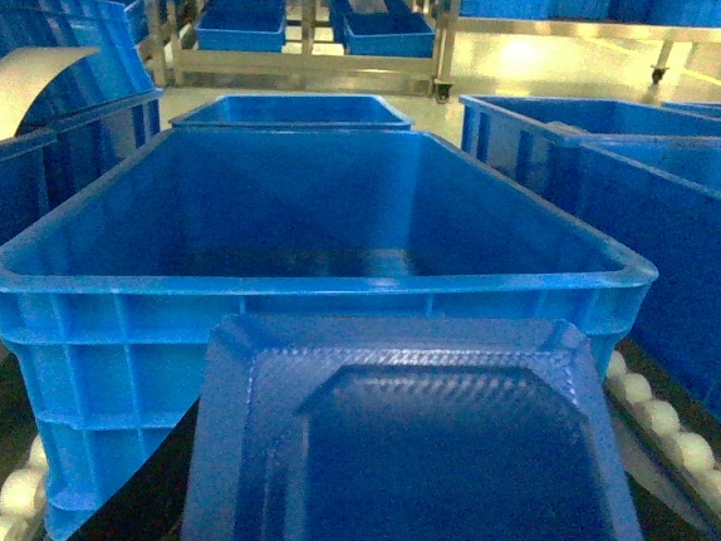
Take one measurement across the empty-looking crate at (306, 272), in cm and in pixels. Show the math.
True span ≈ 31.6 cm
Opposite edges: (16, 354), (550, 205)
Apparent span = √((550 − 16)² + (354 − 205)²) = 554 px
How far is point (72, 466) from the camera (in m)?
0.256
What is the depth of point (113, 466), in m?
0.256
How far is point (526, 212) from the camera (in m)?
0.355
